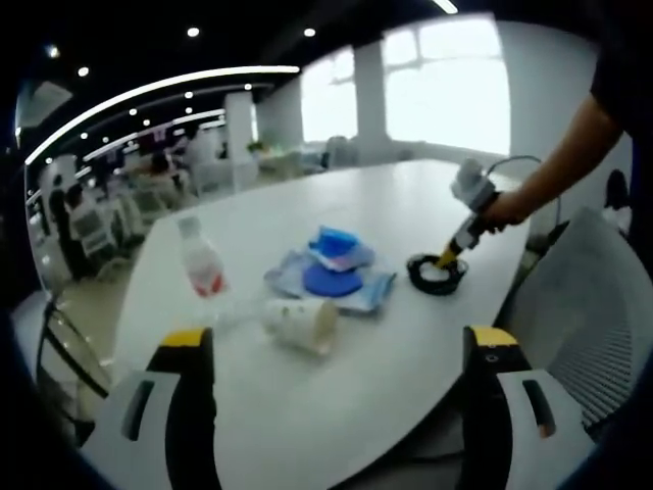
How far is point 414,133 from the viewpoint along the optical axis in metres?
2.522

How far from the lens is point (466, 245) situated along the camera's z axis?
1.092 ft

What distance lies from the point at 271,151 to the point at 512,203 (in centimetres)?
371.8

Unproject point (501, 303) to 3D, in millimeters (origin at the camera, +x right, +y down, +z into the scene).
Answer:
(285, 109, 279)

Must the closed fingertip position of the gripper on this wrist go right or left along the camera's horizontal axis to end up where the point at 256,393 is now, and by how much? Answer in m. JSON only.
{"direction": "left", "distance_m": 0.089}

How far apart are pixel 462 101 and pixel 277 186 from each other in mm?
2345

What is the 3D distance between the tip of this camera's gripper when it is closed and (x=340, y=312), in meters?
0.200

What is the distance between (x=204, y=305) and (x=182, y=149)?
2939 mm

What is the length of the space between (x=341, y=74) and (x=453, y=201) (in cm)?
369.8

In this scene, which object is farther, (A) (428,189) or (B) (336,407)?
(A) (428,189)

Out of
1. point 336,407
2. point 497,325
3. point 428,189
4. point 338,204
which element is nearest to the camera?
point 336,407

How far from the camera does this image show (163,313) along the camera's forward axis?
0.967 feet

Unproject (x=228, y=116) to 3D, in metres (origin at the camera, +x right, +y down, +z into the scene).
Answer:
(-2.770, -3.170, 4.435)

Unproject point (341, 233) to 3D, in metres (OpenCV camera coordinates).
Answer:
(0.012, -0.014, 0.454)

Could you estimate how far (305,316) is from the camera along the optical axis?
23.2cm

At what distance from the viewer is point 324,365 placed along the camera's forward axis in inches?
9.14

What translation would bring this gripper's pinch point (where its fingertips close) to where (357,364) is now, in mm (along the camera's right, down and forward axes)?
(29, 101, 107)

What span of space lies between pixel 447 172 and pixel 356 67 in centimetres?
270.6

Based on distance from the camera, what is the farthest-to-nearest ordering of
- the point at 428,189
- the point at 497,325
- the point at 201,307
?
1. the point at 428,189
2. the point at 201,307
3. the point at 497,325

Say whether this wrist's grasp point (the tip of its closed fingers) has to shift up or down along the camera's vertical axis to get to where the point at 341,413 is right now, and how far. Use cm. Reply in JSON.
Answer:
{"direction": "down", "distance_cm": 13.2}

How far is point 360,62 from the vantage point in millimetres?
2622

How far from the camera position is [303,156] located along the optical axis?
3154mm

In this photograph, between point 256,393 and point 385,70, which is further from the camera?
point 385,70

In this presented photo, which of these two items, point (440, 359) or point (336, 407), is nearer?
point (336, 407)

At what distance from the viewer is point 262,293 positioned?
362mm

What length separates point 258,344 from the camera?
26.2 centimetres

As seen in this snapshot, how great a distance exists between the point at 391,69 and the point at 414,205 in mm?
2855
